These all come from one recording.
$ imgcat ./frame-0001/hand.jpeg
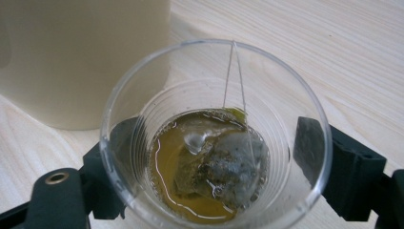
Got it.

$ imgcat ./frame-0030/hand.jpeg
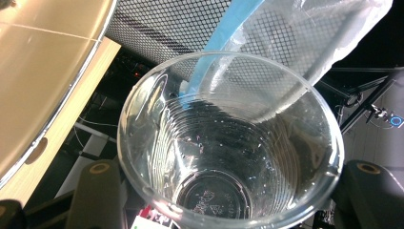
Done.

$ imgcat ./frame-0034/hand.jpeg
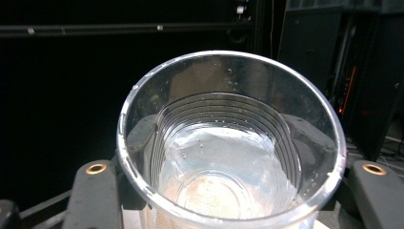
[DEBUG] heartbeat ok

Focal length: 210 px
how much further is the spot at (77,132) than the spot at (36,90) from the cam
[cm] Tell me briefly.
Around 12.5 centimetres deeper.
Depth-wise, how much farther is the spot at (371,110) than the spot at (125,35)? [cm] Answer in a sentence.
The spot at (371,110) is farther by 67.8 centimetres.
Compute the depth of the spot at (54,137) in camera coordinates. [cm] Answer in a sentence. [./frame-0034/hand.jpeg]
It's roughly 81.3 centimetres from the lens.
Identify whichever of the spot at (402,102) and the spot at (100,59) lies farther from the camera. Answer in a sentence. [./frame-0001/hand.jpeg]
I think the spot at (402,102).
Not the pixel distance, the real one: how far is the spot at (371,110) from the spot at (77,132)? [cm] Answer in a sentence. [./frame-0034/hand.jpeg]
It comes to 191.8 centimetres.
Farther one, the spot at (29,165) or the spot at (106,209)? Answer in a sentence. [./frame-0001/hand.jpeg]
The spot at (29,165) is more distant.
